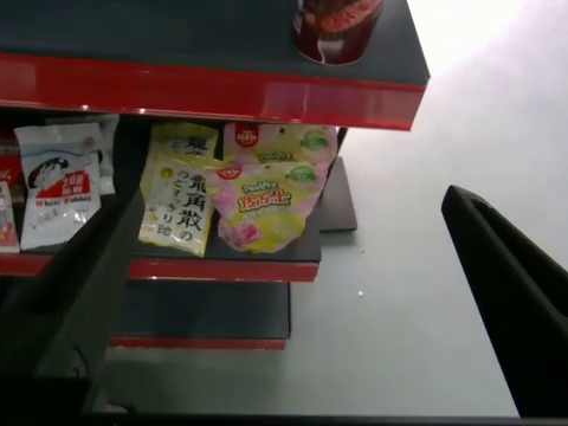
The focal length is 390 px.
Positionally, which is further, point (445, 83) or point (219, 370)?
point (445, 83)

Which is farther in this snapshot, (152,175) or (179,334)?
(179,334)

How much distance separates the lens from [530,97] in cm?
170.5

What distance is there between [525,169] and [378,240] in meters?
0.704

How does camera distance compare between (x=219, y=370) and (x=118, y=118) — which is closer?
(x=118, y=118)

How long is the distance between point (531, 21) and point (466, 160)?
3.147 ft

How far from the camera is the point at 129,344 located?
1.006 meters

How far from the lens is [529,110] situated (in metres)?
1.674

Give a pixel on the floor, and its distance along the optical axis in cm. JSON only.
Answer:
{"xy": [393, 320], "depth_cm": 120.4}

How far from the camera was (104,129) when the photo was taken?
28.99 inches

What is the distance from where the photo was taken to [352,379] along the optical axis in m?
1.113

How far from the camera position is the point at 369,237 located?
1.312 m

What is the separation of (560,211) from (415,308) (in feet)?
2.377

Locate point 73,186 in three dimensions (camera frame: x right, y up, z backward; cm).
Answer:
(-36.6, 4.6, -65.7)

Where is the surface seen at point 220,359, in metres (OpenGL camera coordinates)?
(-0.177, -0.411, -1.079)

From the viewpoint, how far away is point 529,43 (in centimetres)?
185.2

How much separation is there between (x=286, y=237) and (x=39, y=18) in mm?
472

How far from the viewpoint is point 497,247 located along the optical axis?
9.8cm
